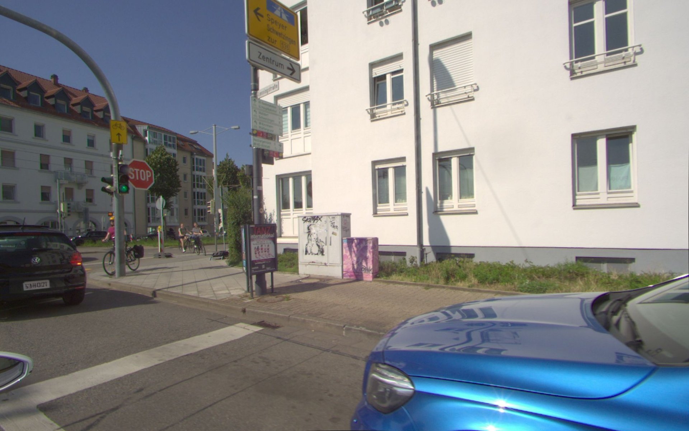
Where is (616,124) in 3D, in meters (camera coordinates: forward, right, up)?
(7.29, 5.62, 1.93)

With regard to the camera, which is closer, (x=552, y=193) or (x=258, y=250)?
(x=258, y=250)

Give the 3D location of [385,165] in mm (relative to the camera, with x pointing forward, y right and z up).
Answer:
(10470, 1199, 1609)

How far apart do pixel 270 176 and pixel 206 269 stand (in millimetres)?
4063

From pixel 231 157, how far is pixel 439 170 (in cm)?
4256

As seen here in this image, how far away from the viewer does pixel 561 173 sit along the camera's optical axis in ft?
25.8

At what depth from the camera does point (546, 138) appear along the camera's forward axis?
7979 mm

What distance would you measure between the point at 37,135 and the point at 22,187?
5900mm

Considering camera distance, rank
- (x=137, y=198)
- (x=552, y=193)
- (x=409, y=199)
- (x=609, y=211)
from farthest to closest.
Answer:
(x=137, y=198)
(x=409, y=199)
(x=552, y=193)
(x=609, y=211)

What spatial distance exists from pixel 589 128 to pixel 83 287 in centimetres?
1052

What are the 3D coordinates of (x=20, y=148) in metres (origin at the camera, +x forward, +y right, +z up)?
(37.79, -34.75, 7.60)

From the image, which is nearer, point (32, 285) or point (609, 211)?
point (32, 285)

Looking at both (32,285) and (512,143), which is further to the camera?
(512,143)

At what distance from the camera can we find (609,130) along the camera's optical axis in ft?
24.2

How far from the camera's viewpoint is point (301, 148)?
1247cm

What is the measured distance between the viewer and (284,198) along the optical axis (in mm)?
13452

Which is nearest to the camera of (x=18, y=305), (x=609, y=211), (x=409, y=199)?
(x=18, y=305)

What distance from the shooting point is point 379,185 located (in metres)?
10.7

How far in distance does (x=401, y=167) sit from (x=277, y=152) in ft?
14.9

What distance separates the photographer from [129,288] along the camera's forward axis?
8.29m

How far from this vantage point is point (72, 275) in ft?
20.5

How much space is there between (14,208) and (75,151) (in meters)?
8.88

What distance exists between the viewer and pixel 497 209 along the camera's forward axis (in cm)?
861
